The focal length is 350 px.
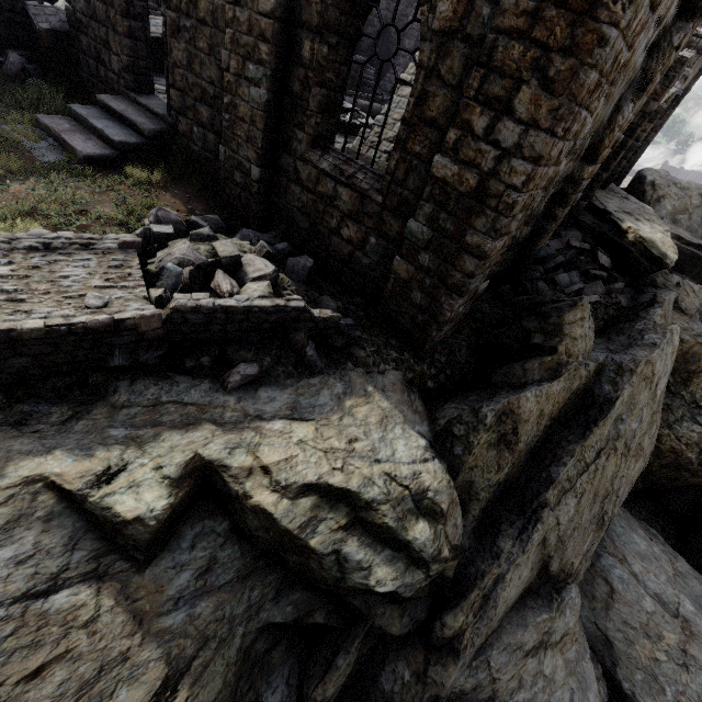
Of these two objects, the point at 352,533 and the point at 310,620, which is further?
the point at 310,620

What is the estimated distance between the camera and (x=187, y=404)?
4.67m

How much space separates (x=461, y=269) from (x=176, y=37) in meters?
8.35

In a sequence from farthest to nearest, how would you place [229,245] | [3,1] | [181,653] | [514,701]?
[3,1] → [514,701] → [229,245] → [181,653]

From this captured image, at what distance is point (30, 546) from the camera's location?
10.9 feet

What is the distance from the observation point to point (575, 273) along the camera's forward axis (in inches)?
446

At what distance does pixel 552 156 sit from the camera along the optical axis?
4562mm

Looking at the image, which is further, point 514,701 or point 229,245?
point 514,701

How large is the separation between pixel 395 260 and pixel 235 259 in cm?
269

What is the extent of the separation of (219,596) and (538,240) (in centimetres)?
958

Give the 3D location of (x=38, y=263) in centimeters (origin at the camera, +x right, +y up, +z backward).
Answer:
(-410, 115, -462)

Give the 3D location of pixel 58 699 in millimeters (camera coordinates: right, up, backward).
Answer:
(-2541, -3027, -3051)

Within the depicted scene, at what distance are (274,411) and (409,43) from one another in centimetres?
2702

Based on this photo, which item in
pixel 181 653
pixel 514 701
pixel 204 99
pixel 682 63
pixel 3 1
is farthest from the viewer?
pixel 3 1

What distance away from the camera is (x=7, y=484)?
3449mm

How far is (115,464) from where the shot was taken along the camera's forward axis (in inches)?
154

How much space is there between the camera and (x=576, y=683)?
8094 millimetres

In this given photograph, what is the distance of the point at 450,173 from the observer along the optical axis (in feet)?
16.3

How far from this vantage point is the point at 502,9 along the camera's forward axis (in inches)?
156

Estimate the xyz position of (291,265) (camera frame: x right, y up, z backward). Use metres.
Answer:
(-1.11, 1.58, -6.50)

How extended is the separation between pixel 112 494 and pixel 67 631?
1186mm

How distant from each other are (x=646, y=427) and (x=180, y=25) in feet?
53.4
